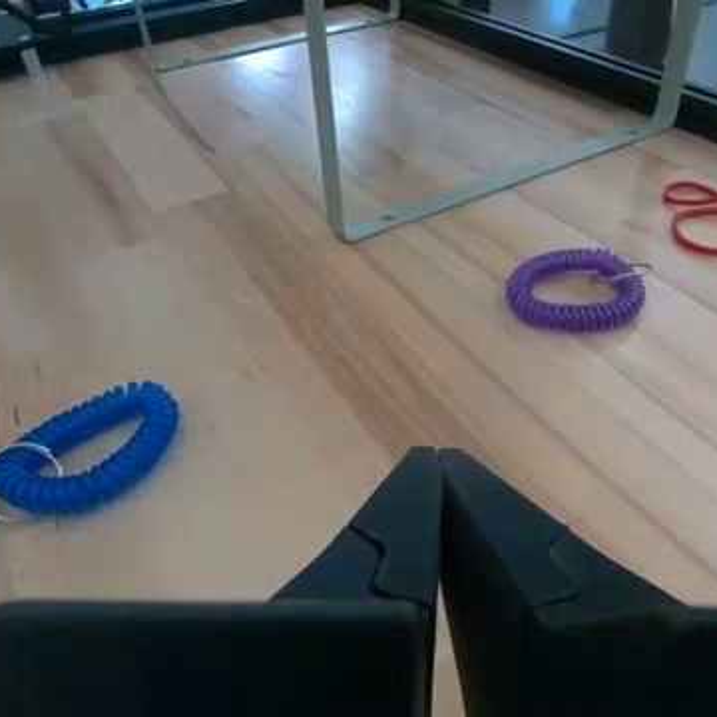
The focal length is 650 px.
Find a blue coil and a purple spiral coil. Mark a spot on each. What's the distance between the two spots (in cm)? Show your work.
Blue coil: at (74, 494), depth ≈ 18.9 cm
Purple spiral coil: at (570, 317), depth ≈ 24.5 cm
Offset across the image ≈ 17.1 cm
Depth offset = 24.5 − 18.9 = 5.6 cm
Total distance = √(offset across the image² + depth offset²) = √(17.1² + 5.6²) = 18.0 cm
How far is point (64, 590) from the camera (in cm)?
17.5
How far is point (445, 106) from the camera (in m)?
0.42
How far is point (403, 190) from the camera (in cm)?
33.9
